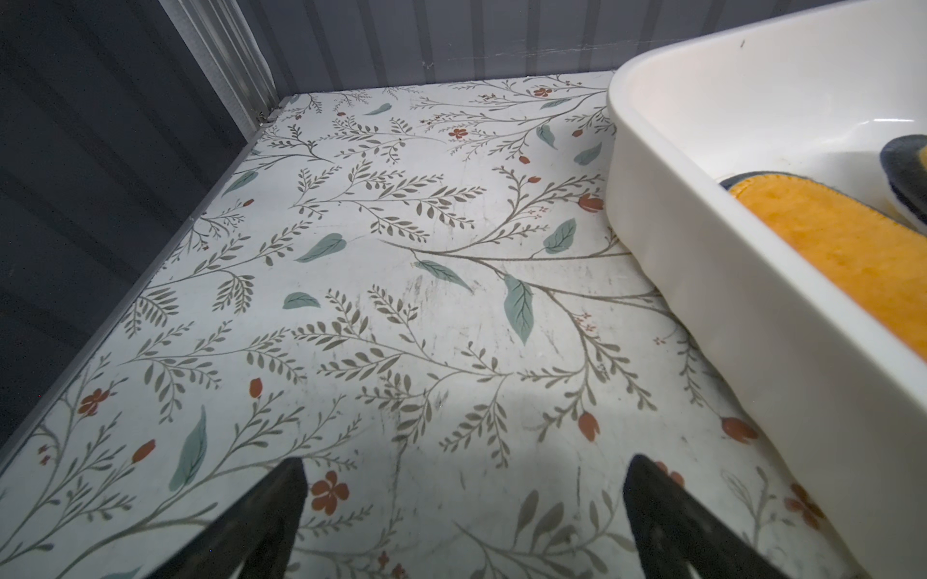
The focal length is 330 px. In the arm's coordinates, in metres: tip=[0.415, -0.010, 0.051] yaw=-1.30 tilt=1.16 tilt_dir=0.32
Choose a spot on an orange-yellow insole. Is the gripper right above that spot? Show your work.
Orange-yellow insole: at (845, 252)
Where the gripper would land: (473, 496)
Gap right in the picture ≈ 0.149 m
Gap up in the picture ≈ 0.068 m
Picture right, in the arm's axes = (cos(yaw), sin(yaw)) = (cos(-1.30), sin(-1.30)) = (0.267, -0.964)
Picture up, in the arm's axes = (-sin(yaw), cos(yaw)) = (0.964, 0.267)
Move = gap right × picture right + gap up × picture up = 0.149 × (0.267, -0.964) + 0.068 × (0.964, 0.267) = (0.105, -0.125) m
Target = tip + move = (0.415, -0.010) + (0.105, -0.125) = (0.520, -0.135) m
Length of the move = √(0.105² + (-0.125)²) = 0.163 m
Lined up (within 0.02 m)? 0.163 ≥ 0.02, so no
